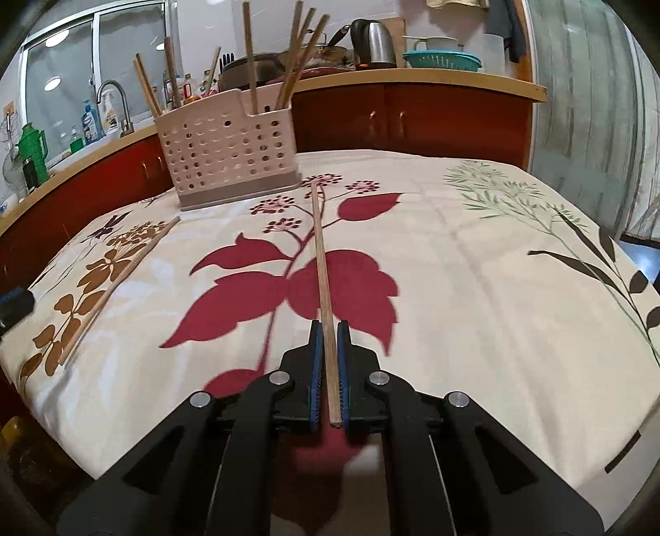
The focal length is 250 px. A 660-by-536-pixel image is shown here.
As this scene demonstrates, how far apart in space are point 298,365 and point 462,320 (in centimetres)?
9.4

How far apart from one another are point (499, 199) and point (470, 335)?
0.705 ft

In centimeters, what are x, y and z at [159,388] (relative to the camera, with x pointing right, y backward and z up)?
(-9.7, -10.8, -6.9)

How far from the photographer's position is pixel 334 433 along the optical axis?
0.090 meters

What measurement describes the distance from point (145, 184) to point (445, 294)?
96.9cm

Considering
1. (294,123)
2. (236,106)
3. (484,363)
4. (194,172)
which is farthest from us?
(294,123)

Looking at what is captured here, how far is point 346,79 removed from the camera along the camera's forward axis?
561 mm

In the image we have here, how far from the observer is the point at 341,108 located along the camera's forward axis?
62.9 centimetres

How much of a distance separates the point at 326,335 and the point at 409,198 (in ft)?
0.625

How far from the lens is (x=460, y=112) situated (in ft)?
1.554

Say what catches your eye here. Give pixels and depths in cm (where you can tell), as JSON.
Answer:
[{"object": "kettle", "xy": [375, 41]}, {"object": "pink perforated utensil holder", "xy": [231, 153], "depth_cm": 27.8}]

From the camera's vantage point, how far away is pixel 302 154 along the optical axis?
0.523m

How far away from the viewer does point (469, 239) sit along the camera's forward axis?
18.9 cm

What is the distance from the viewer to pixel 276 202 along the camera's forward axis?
29.0 centimetres

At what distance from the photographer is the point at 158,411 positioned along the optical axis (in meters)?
0.096

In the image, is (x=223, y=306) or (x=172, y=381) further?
(x=223, y=306)

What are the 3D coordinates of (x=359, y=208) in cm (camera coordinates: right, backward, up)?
(2.9, -24.9, 5.7)
